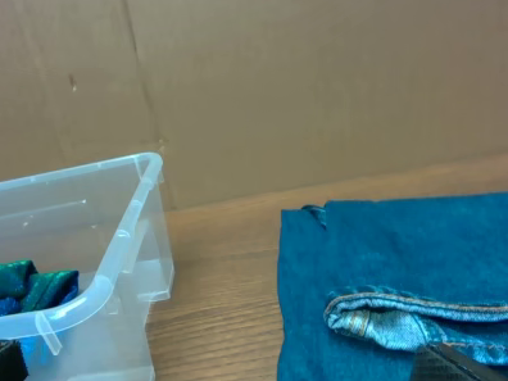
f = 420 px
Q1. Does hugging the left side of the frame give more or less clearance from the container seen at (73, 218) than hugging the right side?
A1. less

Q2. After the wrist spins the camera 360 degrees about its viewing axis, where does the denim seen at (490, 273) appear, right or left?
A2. right

